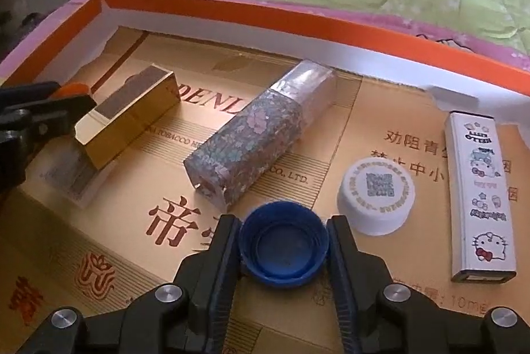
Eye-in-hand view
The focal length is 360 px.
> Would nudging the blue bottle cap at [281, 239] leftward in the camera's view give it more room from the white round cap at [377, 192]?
Yes
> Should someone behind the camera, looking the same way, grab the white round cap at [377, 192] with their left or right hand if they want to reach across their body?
Left
